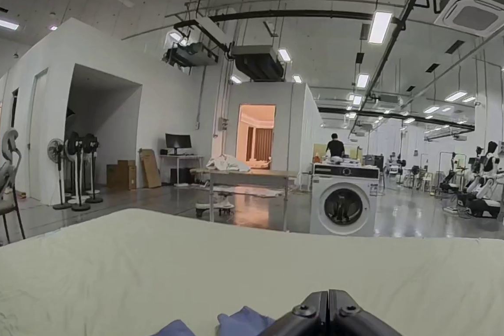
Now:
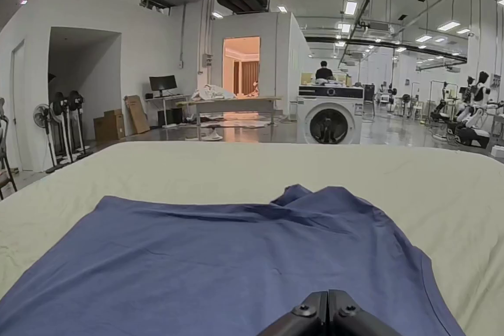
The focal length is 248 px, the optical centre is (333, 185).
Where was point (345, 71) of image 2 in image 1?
[355, 141]
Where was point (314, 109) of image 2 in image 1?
[329, 189]
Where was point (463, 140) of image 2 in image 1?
[474, 212]
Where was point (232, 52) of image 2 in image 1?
[247, 117]
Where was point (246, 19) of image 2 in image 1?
[263, 87]
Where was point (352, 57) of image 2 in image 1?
[362, 128]
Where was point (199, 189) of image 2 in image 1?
[218, 297]
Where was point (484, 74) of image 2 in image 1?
[493, 144]
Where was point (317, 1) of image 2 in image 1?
[330, 72]
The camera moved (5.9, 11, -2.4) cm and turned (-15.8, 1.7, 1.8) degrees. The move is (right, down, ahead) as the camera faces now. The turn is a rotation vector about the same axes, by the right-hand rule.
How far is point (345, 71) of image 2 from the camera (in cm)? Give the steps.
In image 1: (355, 141)
Lens distortion: too large to triangulate
Depth by eye ≈ 761.2 cm
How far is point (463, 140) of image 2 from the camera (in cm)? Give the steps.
In image 1: (474, 212)
Lens distortion: too large to triangulate
Depth by eye ≈ 451.0 cm
